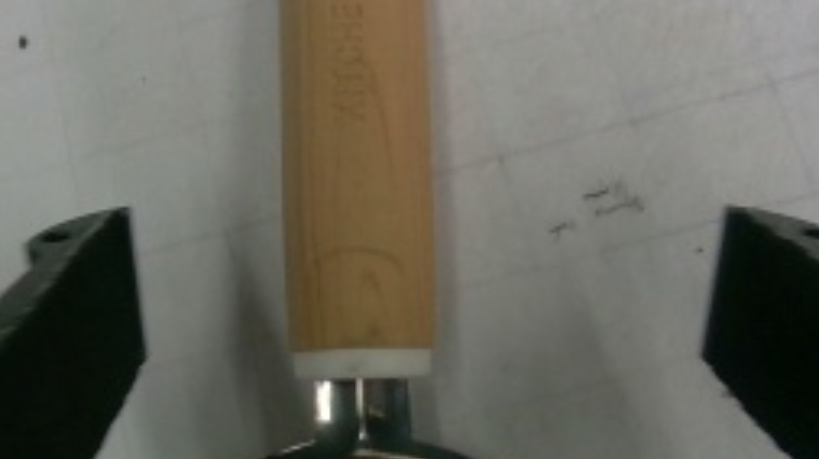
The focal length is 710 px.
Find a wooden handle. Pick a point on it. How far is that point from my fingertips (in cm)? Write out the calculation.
Where the fingertips would meet: pixel (404, 256), depth ≈ 11.2 cm
Wooden handle: pixel (357, 95), depth ≈ 10.1 cm
Ahead = object depth - fingertip depth = 10.1 - 11.2 = -1.1 cm
Right of the fingertips ≈ -0.8 cm
Down from the fingertips ≈ -2.4 cm
Total distance = √(ahead² + right² + down²) = √((-1.1)² + (-0.8)² + (-2.4)²) = 2.8 cm
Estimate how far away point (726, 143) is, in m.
0.115
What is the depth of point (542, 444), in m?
0.110
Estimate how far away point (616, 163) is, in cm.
11.6
